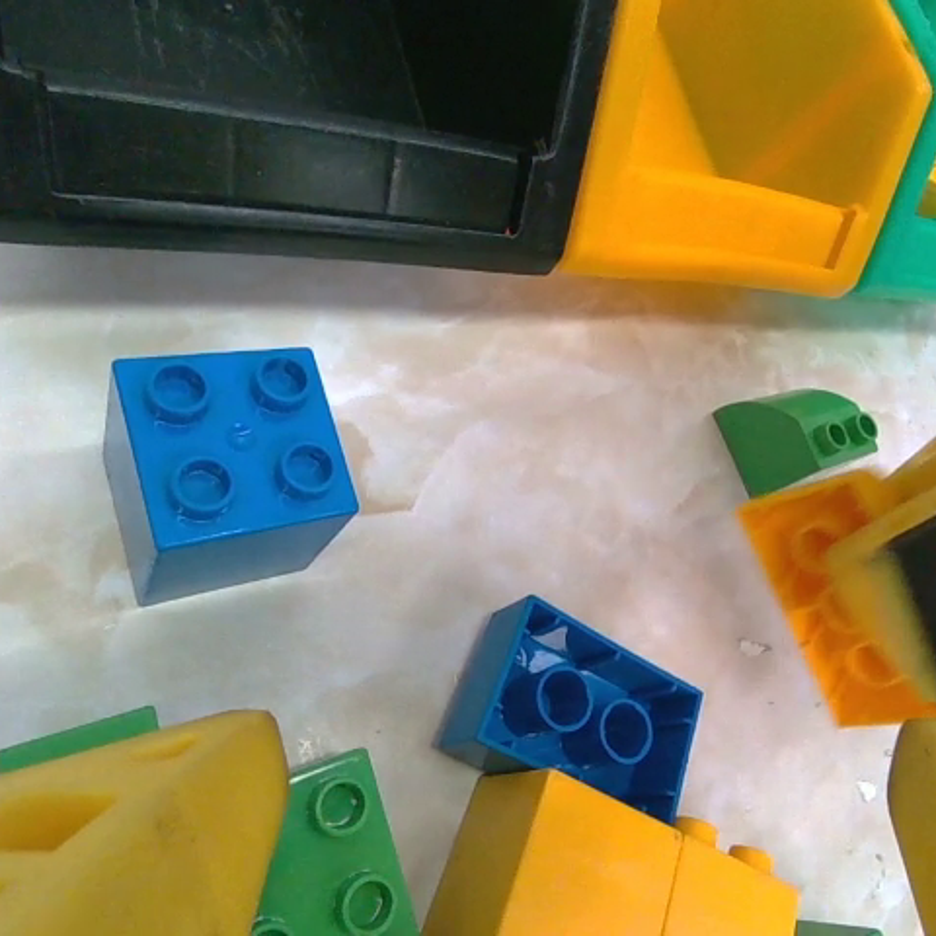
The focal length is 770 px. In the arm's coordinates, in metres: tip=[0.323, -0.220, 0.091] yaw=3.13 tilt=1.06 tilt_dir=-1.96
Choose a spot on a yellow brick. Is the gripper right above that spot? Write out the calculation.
Yellow brick: pixel (552, 858)
Where the gripper would land: (377, 799)
Error right in the image ≈ 0.022 m
Error up in the image ≈ -0.011 m
Image right, in the arm's axes = (cos(yaw), sin(yaw)) = (cos(3.13), sin(3.13)) = (-1.000, 0.012)
Image up, in the arm's axes = (-sin(yaw), cos(yaw)) = (-0.012, -1.000)
Move = error right * image right + error up * image up = 0.022 * (-1.000, 0.012) + (-0.011) * (-0.012, -1.000) = (-0.022, 0.011) m
Target = tip + move = (0.323, -0.220) + (-0.022, 0.011) = (0.301, -0.209) m
Distance to move = sqrt((-0.022)^2 + 0.011^2) = 0.025 m
Lined up (within 0.02 m)? 0.025 >= 0.02, so no
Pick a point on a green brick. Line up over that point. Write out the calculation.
Green brick: pixel (336, 878)
Where the gripper would land: (377, 799)
Error right in the image ≈ -0.012 m
Error up in the image ≈ -0.014 m
Image right, in the arm's axes = (cos(yaw), sin(yaw)) = (cos(3.13), sin(3.13)) = (-1.000, 0.012)
Image up, in the arm's axes = (-sin(yaw), cos(yaw)) = (-0.012, -1.000)
Move = error right * image right + error up * image up = -0.012 * (-1.000, 0.012) + (-0.014) * (-0.012, -1.000) = (0.012, 0.014) m
Target = tip + move = (0.323, -0.220) + (0.012, 0.014) = (0.335, -0.206) m
Distance to move = sqrt(0.012^2 + 0.014^2) = 0.018 m
Lined up already (within 0.02 m)? 0.018 < 0.02, so yes
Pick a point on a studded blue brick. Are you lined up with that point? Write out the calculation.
Studded blue brick: pixel (233, 492)
Where the gripper would land: (377, 799)
Error right in the image ≈ -0.042 m
Error up in the image ≈ 0.038 m
Image right, in the arm's axes = (cos(yaw), sin(yaw)) = (cos(3.13), sin(3.13)) = (-1.000, 0.012)
Image up, in the arm's axes = (-sin(yaw), cos(yaw)) = (-0.012, -1.000)
Move = error right * image right + error up * image up = -0.042 * (-1.000, 0.012) + 0.038 * (-0.012, -1.000) = (0.042, -0.039) m
Target = tip + move = (0.323, -0.220) + (0.042, -0.039) = (0.365, -0.259) m
Distance to move = sqrt(0.042^2 + (-0.039)^2) = 0.057 m
Lined up (within 0.02 m)? 0.057 >= 0.02, so no
